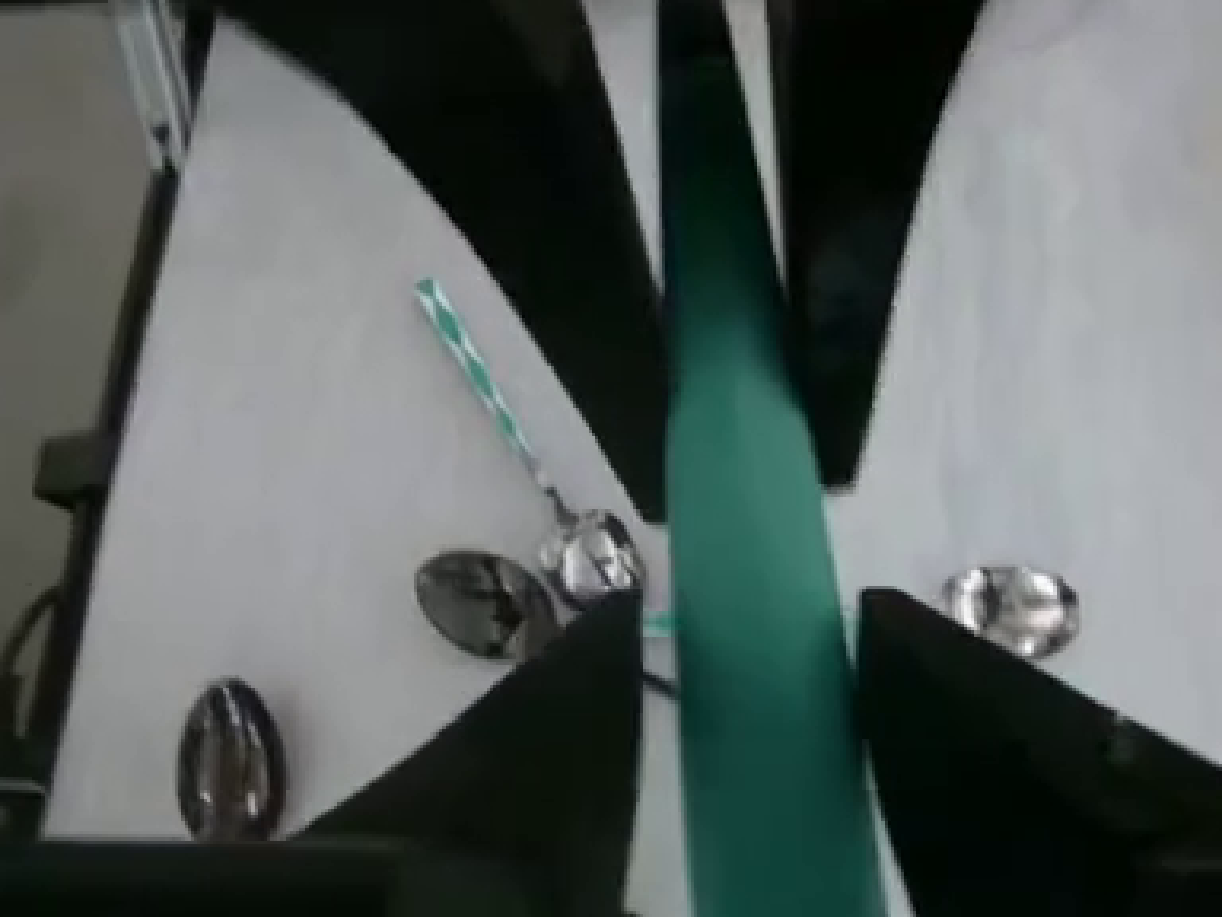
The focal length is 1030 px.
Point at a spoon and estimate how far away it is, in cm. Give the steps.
Pixel: (485, 603)
Opposite edges: (450, 641), (524, 567)
Size in the image = sqrt((524 - 450)**2 + (641 - 567)**2) = 105 px
True size ~ 4.0 cm
Distance from the camera = focal length * true size / size in the image = 1030 * 4.0 / 105 = 39.2 cm
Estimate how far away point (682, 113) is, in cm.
12.0
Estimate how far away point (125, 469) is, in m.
0.450
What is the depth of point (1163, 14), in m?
0.472
